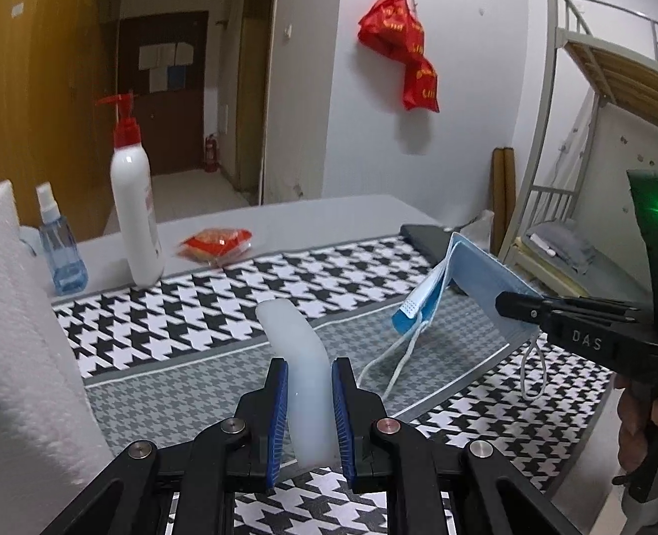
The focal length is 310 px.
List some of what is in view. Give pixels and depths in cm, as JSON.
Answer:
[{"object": "mask", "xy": [466, 275], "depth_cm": 24.5}, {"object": "white pump bottle", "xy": [135, 210], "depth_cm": 24.6}, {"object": "small blue spray bottle", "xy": [60, 253], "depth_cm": 24.4}, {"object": "houndstooth tablecloth", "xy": [217, 310], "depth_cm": 27.5}, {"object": "red packet", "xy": [217, 243], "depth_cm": 33.7}]

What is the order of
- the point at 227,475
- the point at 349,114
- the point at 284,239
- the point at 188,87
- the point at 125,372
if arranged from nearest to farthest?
the point at 227,475
the point at 125,372
the point at 284,239
the point at 349,114
the point at 188,87

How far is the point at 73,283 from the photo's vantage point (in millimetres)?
265

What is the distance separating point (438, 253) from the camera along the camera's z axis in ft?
1.311

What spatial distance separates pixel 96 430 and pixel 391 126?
1.570 meters

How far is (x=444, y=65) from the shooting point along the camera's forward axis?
133.5 cm

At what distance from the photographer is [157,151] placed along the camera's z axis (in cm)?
306.1

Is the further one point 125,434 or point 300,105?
point 300,105

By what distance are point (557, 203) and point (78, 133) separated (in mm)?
2959

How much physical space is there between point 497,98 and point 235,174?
2.352 m

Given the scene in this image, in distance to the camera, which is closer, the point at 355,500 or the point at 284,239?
the point at 355,500

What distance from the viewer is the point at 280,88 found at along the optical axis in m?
1.590

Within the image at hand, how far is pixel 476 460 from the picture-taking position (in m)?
0.060

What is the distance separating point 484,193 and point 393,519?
2391 millimetres

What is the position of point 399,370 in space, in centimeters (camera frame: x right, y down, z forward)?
(5.7, 8.1, 23.1)

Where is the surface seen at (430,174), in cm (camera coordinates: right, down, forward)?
(60.2, -55.4, 169.4)

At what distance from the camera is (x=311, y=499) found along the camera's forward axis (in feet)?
0.466

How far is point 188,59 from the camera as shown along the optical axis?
2670 millimetres
